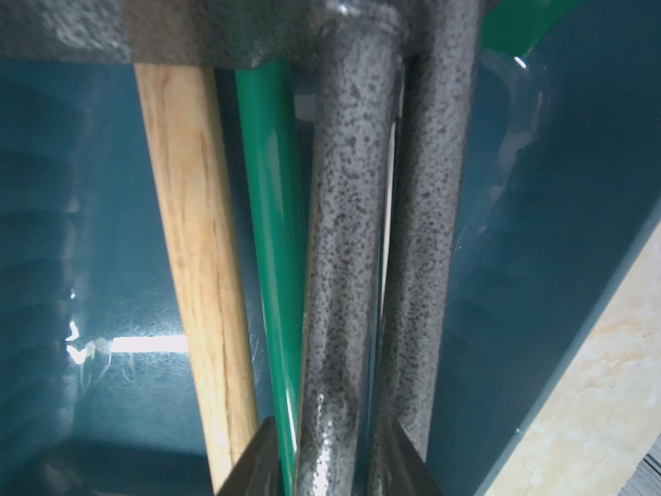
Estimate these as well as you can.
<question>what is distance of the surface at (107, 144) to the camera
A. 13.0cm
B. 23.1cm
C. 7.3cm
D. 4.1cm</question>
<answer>A</answer>
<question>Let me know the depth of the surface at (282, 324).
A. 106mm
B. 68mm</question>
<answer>A</answer>
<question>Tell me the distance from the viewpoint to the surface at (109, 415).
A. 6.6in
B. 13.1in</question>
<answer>A</answer>
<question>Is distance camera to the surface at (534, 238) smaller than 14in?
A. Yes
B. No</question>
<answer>A</answer>
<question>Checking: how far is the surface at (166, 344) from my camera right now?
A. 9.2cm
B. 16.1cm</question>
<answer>B</answer>
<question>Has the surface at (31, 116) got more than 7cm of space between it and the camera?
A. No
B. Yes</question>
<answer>B</answer>
